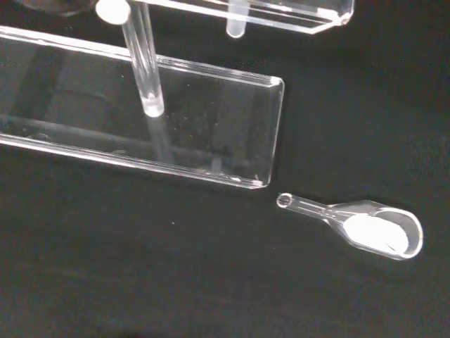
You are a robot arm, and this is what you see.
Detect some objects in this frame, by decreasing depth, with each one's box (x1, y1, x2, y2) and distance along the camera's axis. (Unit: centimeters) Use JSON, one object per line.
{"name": "clear acrylic rack", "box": [0, 0, 354, 189], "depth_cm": 34.1}
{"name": "clear plastic scoop", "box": [277, 193, 423, 261], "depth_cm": 31.9}
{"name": "white powder", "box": [343, 215, 409, 254], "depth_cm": 31.8}
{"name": "clear test tube", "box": [96, 0, 165, 118], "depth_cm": 22.3}

